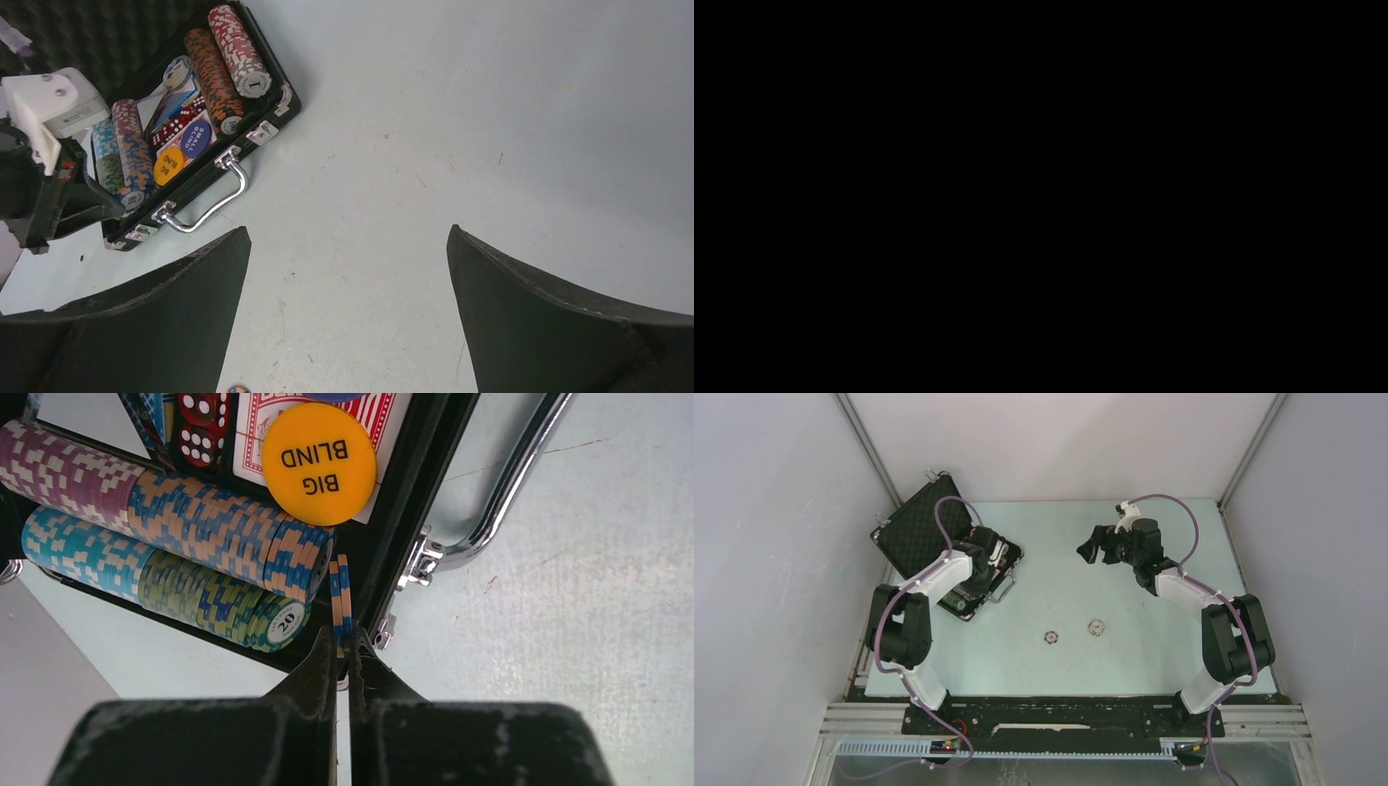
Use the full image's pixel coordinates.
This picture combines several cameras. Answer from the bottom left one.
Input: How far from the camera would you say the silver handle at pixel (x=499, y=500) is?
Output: Estimated at 6.1 in.
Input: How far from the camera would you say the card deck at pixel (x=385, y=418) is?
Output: Estimated at 5.1 in.
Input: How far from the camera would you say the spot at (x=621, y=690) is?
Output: Estimated at 7.9 in.
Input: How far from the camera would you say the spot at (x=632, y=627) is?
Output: Estimated at 7.0 in.
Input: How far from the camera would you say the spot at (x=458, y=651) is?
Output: Estimated at 8.4 in.
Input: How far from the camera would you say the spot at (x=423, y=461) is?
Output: Estimated at 4.9 in.
